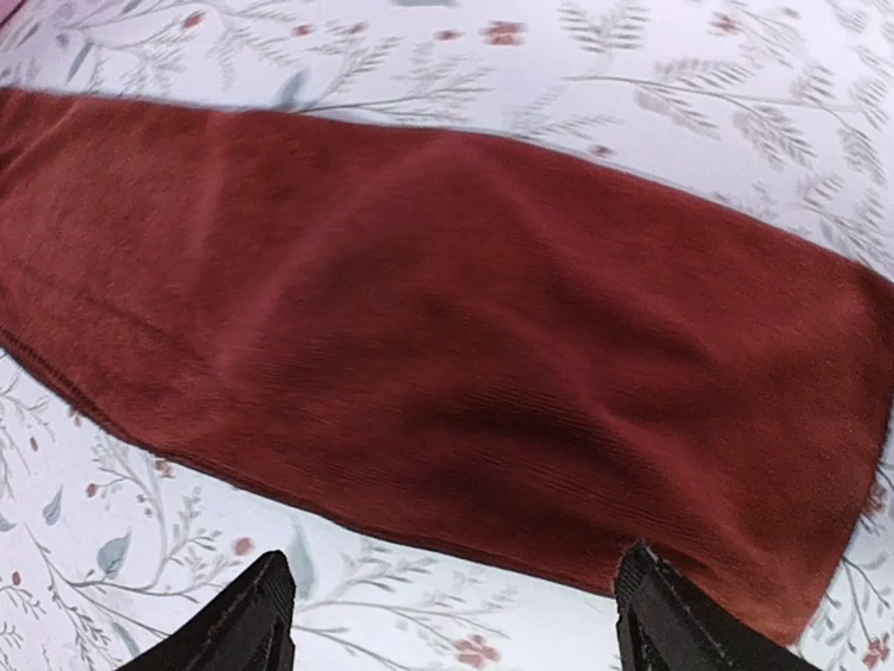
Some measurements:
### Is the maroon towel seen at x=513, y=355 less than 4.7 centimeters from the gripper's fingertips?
No

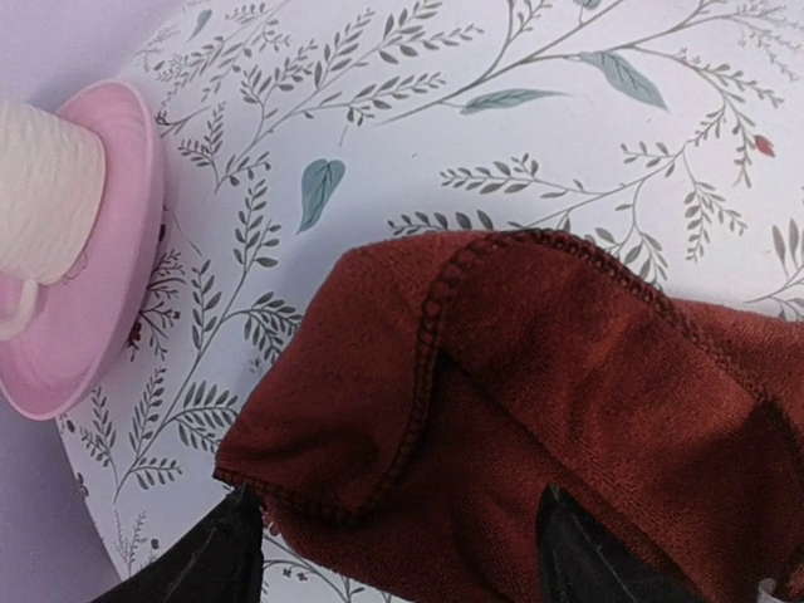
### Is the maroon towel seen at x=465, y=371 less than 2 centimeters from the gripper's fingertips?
No

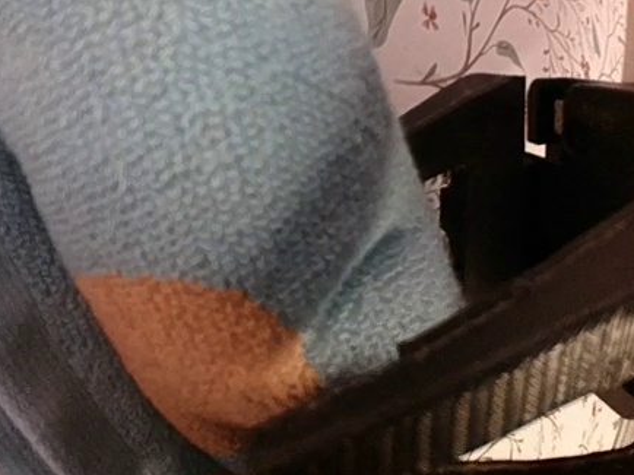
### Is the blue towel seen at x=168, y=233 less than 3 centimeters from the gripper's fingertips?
No

